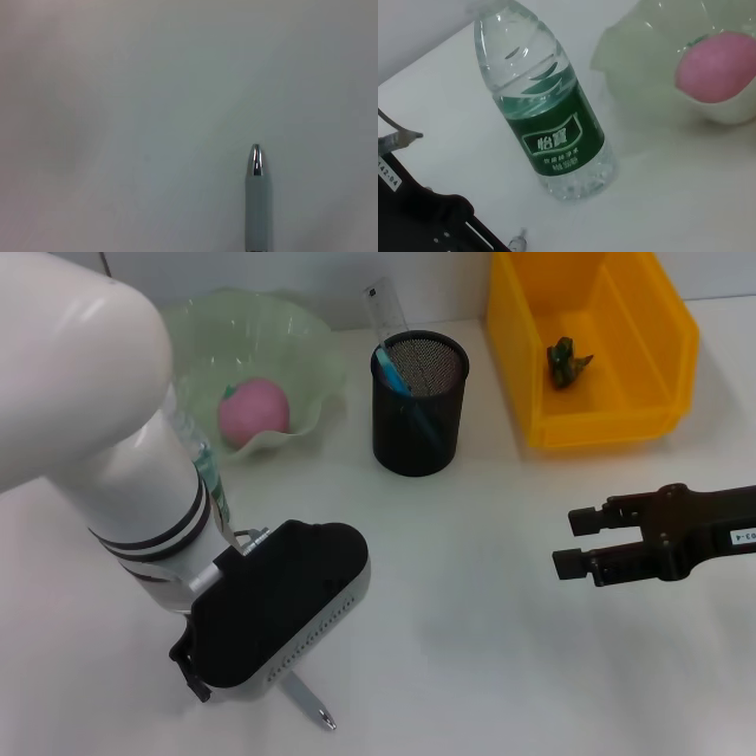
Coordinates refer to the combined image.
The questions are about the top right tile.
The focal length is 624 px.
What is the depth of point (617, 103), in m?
0.55
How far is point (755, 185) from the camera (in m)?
0.40
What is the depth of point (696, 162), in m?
0.44
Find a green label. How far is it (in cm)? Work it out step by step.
Position in the image: (547, 118)
Endpoints: (526, 152), (594, 118)
Apparent size = sqrt((594 - 526)**2 + (152 - 118)**2) = 76 px
True size ~ 5.4 cm
Depth = focal length * true size / apparent size = 624 * 5.4 / 76 = 44.3 cm
